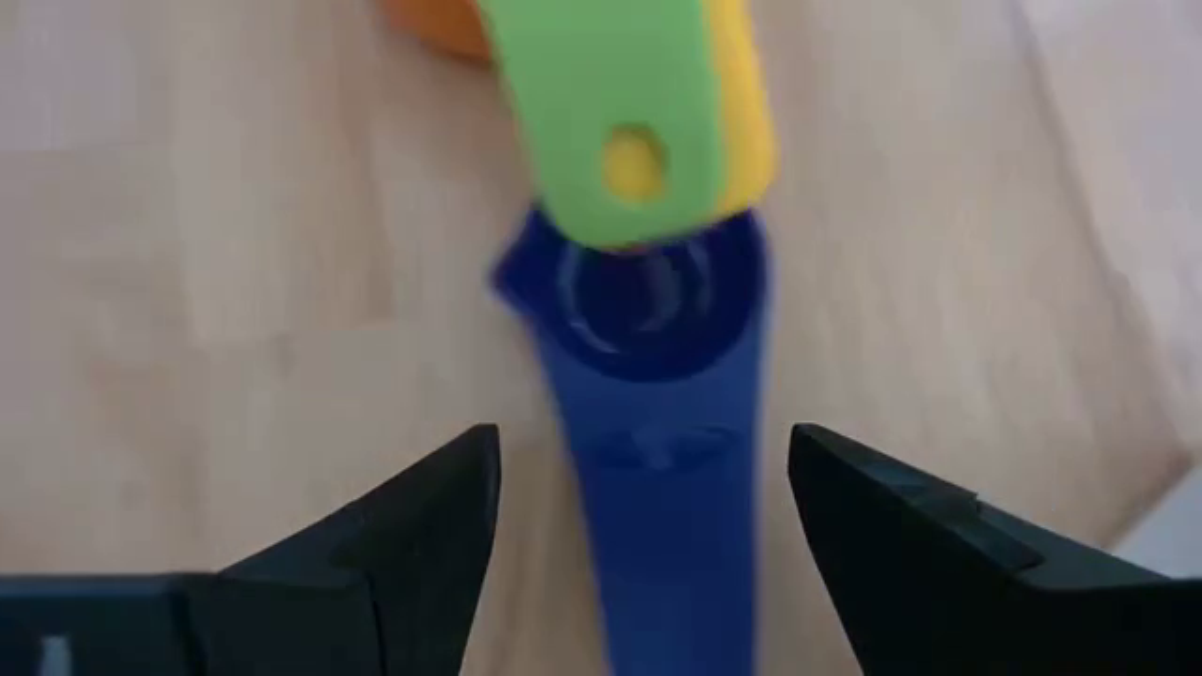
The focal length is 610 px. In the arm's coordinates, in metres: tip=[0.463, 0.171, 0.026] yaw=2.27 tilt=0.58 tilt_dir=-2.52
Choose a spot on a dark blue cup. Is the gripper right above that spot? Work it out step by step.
Dark blue cup: pixel (647, 406)
Going straight down, the gripper lands at: (642, 450)
Offset right in the picture ≈ 0.001 m
Offset up in the picture ≈ 0.009 m
Picture right, in the arm's axes = (cos(yaw), sin(yaw)) = (cos(2.27), sin(2.27)) = (-0.644, 0.765)
Picture up, in the arm's axes = (-sin(yaw), cos(yaw)) = (-0.765, -0.644)
Move = offset right · picture right + offset up · picture up = 0.001 · (-0.644, 0.765) + 0.009 · (-0.765, -0.644) = (-0.008, -0.005) m
New position = tip + move = (0.463, 0.171) + (-0.008, -0.005) = (0.455, 0.166) m
Distance to move = √((-0.008)² + (-0.005)²) = 0.009 m
Lined up (within 0.02 m)? 0.009 < 0.02, so yes
